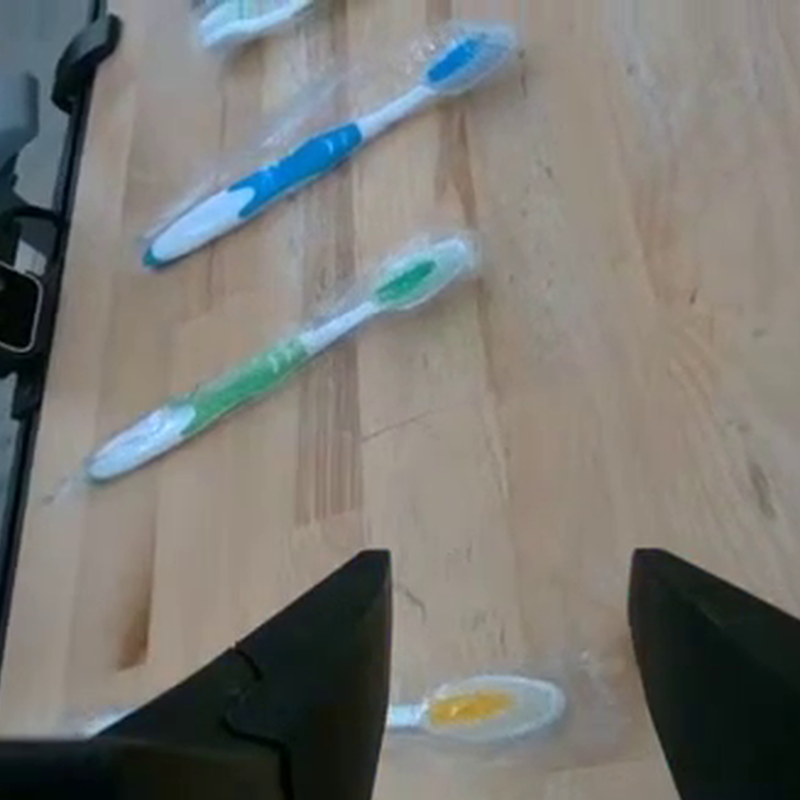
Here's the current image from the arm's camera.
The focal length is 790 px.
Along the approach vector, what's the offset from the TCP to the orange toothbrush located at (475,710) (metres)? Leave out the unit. 0.056
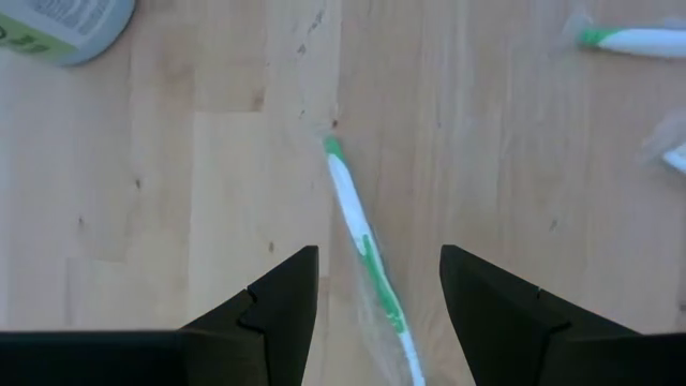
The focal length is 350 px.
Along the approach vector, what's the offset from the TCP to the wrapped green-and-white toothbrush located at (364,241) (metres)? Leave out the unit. 0.081
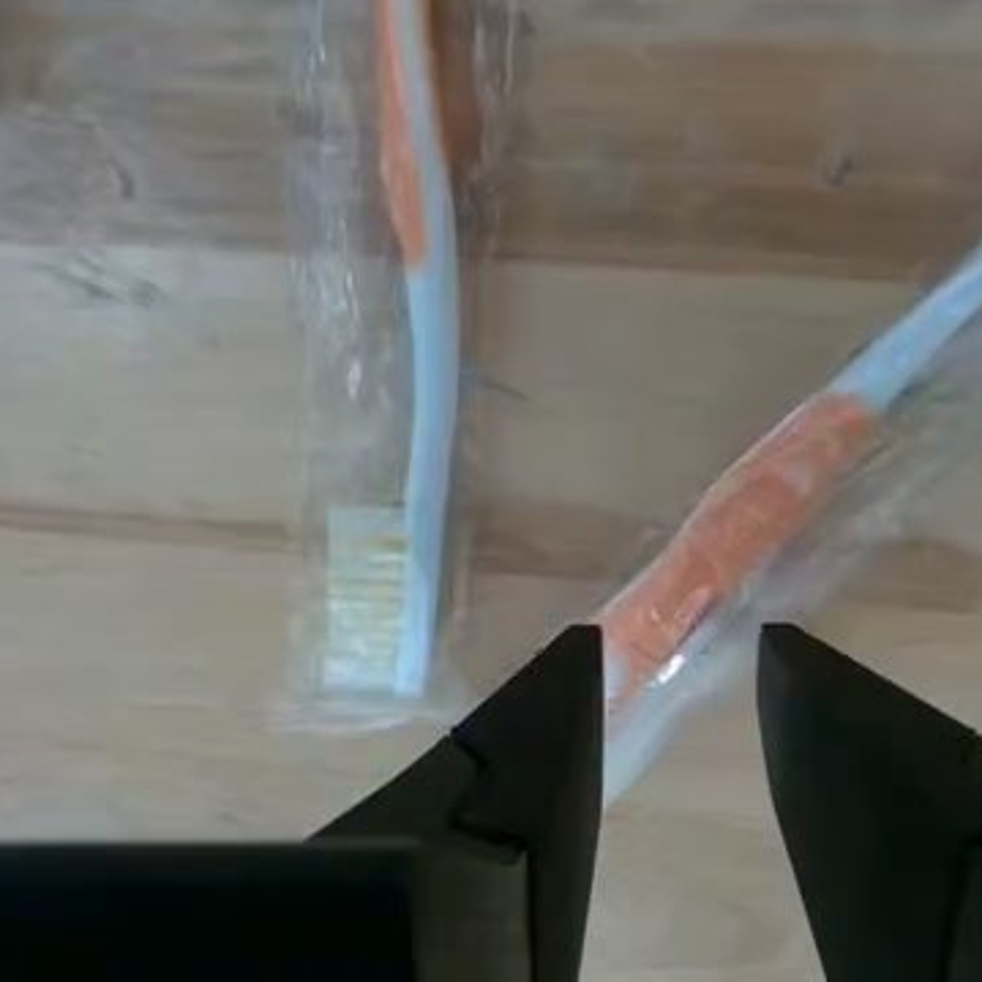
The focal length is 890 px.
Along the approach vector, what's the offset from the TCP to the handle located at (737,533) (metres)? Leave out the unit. 0.021
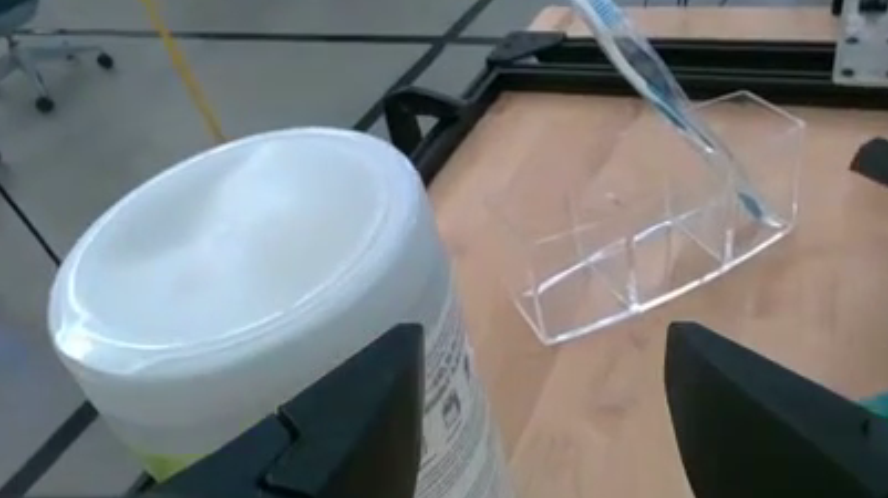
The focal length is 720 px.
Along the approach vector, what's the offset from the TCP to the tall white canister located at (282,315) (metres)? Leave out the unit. 0.051
